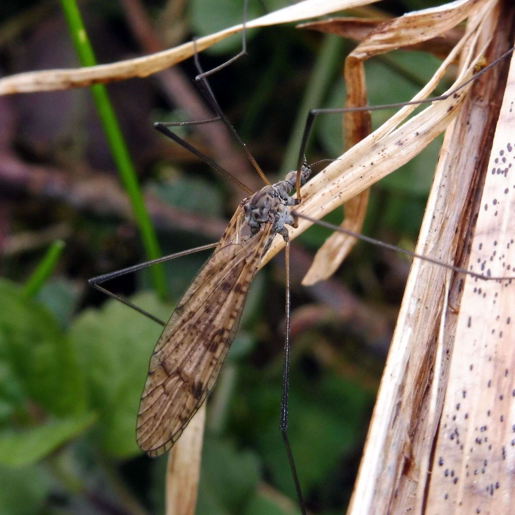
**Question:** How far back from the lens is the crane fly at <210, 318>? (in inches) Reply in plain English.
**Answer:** Approximately 2.2 inches.

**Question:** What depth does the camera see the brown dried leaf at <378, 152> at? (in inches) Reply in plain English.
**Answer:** The brown dried leaf at <378, 152> sits about 2.0 inches away.

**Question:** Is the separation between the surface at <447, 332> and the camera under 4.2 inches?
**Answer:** Yes

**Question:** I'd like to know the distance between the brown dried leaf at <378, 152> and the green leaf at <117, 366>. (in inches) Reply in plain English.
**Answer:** Best guess: 1.0 inches.

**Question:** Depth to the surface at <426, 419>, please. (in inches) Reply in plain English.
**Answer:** Looks like 1.7 inches.

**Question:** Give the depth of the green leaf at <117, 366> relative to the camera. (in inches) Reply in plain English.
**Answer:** Looks like 2.4 inches.

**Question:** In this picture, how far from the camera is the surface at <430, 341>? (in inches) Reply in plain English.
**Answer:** I'd say 1.8 inches.

